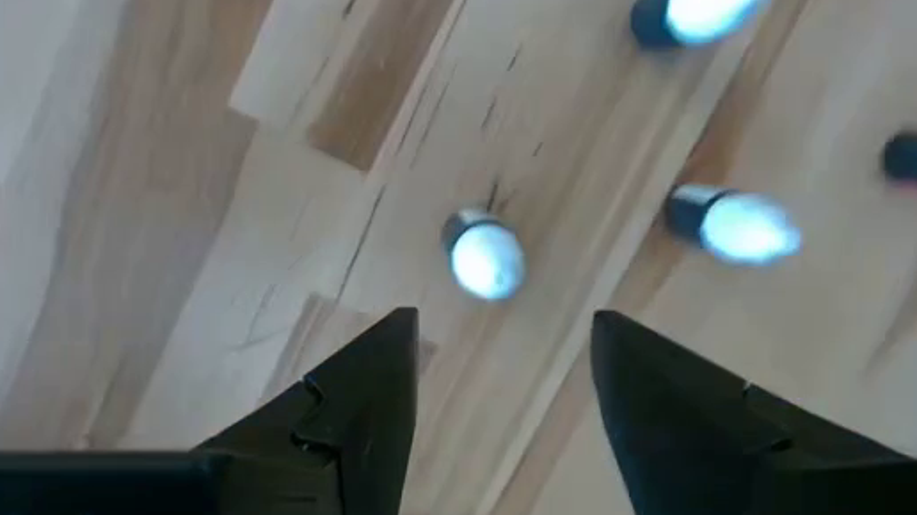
| TCP correction for the bottle @ [480, 242] (mm; count right and up as positive) | [-6, 5] |
| forward reach from the fingertips to the bottle @ [480, 242] (mm) | 40 |
